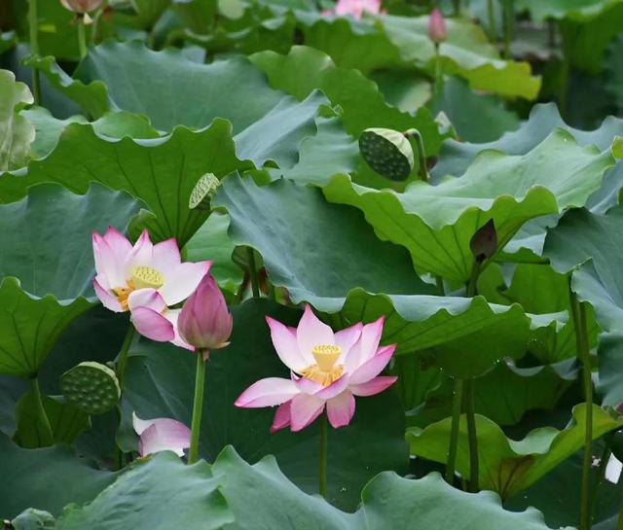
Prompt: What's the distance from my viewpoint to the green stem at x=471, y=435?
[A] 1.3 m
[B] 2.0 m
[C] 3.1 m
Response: C

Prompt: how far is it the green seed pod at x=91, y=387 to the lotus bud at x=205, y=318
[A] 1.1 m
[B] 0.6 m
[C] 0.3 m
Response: C

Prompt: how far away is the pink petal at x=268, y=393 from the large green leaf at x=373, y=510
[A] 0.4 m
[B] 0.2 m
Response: B

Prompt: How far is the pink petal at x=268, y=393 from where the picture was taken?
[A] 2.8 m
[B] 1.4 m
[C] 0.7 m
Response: A

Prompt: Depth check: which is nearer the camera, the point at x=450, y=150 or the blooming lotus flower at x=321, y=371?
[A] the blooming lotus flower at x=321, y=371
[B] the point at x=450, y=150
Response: A

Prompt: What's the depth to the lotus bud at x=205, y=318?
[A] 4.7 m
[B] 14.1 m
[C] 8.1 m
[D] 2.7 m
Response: D

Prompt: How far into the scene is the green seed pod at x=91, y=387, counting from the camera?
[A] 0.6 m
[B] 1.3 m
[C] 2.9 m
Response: C

